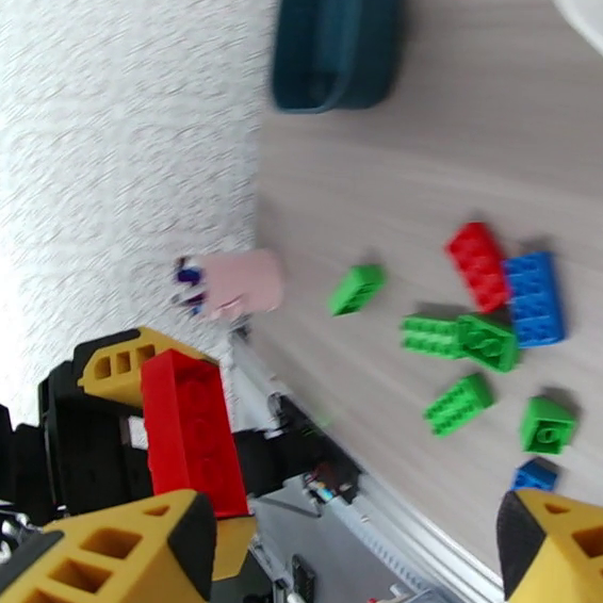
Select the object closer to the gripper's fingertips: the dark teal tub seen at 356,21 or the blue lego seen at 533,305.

the blue lego

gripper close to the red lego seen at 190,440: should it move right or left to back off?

right

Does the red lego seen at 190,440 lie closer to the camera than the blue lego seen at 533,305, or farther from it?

closer

